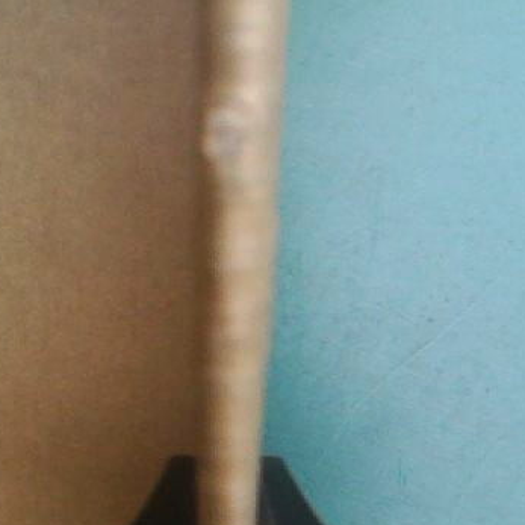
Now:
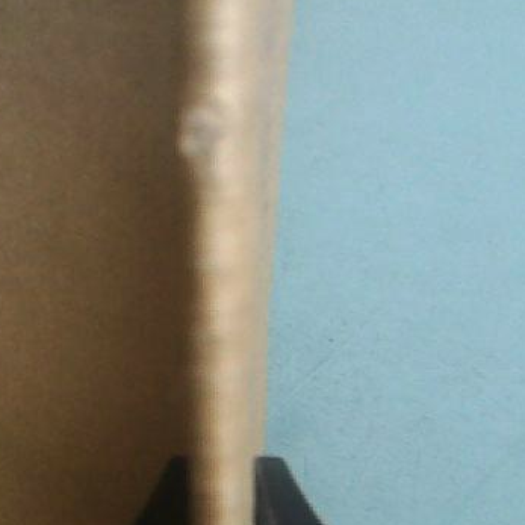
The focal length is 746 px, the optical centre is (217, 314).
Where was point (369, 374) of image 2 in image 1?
[479, 360]
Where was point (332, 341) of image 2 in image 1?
[432, 321]
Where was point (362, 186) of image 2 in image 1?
[468, 135]
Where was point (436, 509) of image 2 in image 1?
out of view
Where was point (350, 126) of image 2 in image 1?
[452, 63]
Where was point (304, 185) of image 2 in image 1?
[397, 137]
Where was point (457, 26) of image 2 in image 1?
out of view
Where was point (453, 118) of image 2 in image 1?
out of view
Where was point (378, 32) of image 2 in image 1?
out of view
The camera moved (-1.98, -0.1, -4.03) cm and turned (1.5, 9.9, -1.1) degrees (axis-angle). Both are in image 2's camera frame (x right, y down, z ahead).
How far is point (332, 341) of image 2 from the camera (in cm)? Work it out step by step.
In image 1: (432, 321)
Lens distortion: small
Without the rotation = (432, 321) rotated by (-1.5, -9.9, 1.1) degrees = (297, 343)
Shift in x = 297 − 332 = -35 px
Pixels from centre = 297 − 217 = 80 px
Depth = (focal length × move right − pixels from centre × move ahead) / shift = (746 × (-1.98) − 80 × (-4.03)) / (-35) = (-1477.08 − (-322.4)) / (-35) = -1154.68 / (-35) = 33.0 cm
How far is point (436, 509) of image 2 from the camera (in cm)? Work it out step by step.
In image 1: out of view, so can't triangulate
Estimated depth ≈ 32.3 cm
